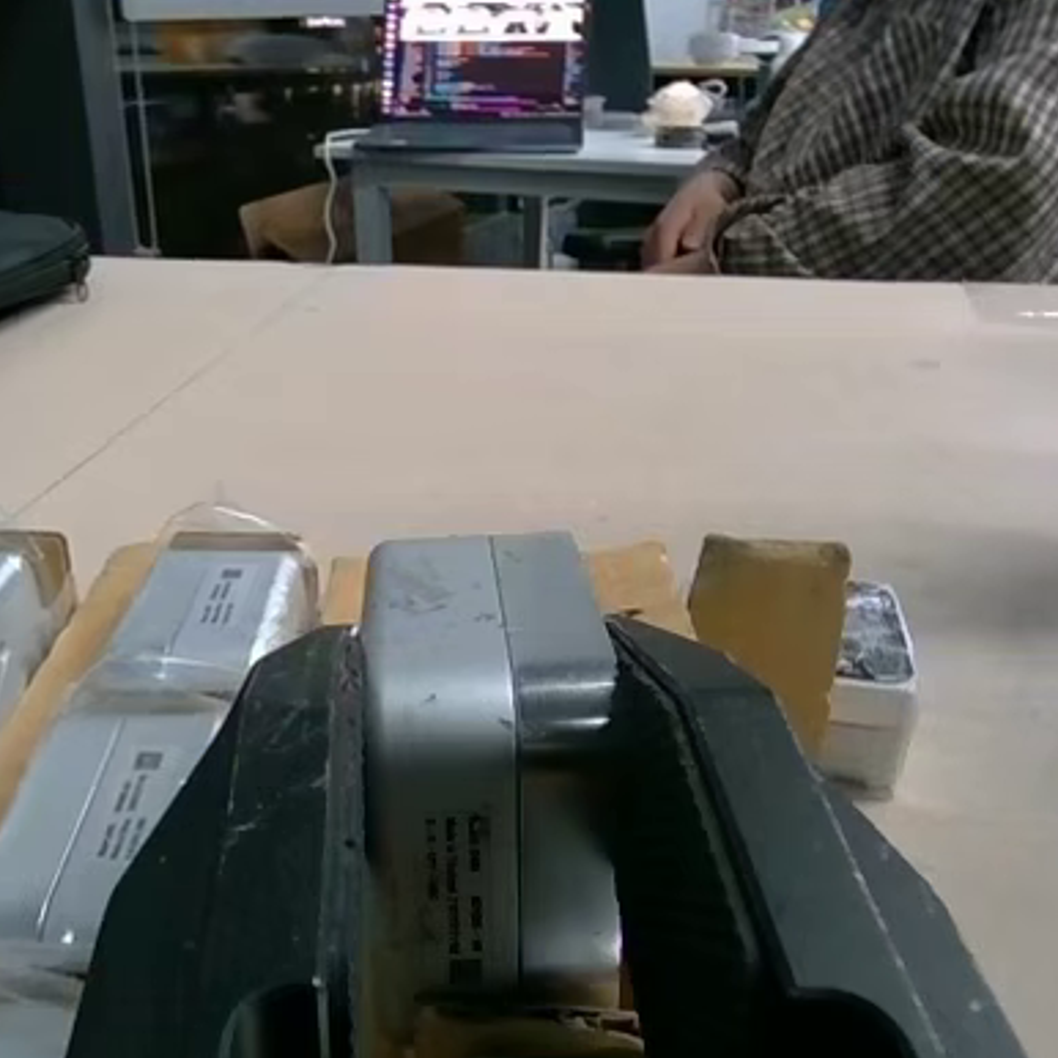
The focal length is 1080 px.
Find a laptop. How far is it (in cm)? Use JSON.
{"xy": [483, 58], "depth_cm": 148.3}
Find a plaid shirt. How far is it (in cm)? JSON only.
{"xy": [1007, 108], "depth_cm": 67.0}
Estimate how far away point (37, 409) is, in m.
0.40
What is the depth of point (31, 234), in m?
0.55
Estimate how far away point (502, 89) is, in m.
1.49
